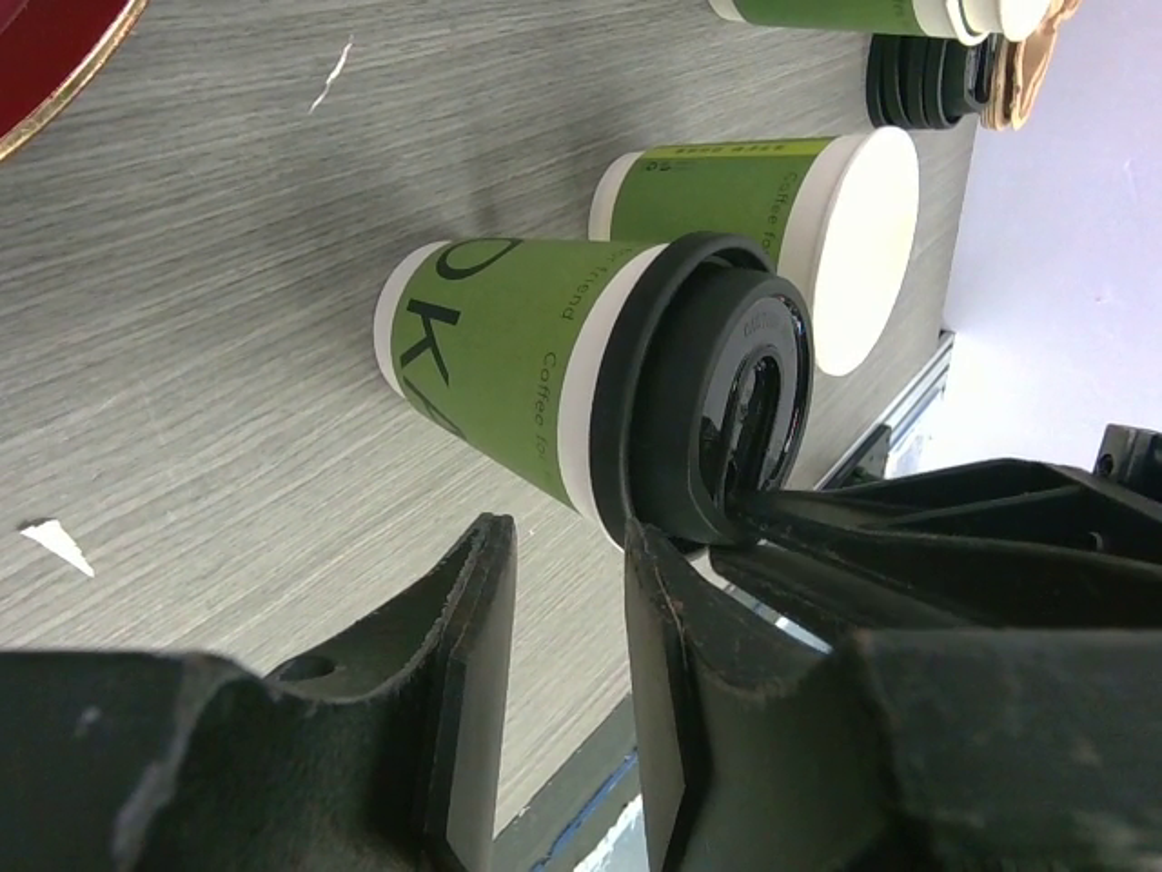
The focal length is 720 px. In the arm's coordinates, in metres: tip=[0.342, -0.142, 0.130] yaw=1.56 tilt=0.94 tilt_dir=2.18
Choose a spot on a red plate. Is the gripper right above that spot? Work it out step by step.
Red plate: at (55, 40)
Spot straight below the gripper: (286, 403)
Offset right in the picture ≈ -0.045 m
Offset up in the picture ≈ 0.094 m
Picture right, in the arm's axes = (cos(yaw), sin(yaw)) = (cos(1.56), sin(1.56)) = (0.011, 1.000)
Picture up, in the arm's axes = (-sin(yaw), cos(yaw)) = (-1.000, 0.011)
Move = offset right × picture right + offset up × picture up = -0.045 × (0.011, 1.000) + 0.094 × (-1.000, 0.011) = (-0.094, -0.044) m
Goal = tip + move = (0.342, -0.142) + (-0.094, -0.044) = (0.248, -0.186) m
Length of the move = √((-0.094)² + (-0.044)²) = 0.104 m
Lined up (within 0.02 m)? 0.104 ≥ 0.02, so no
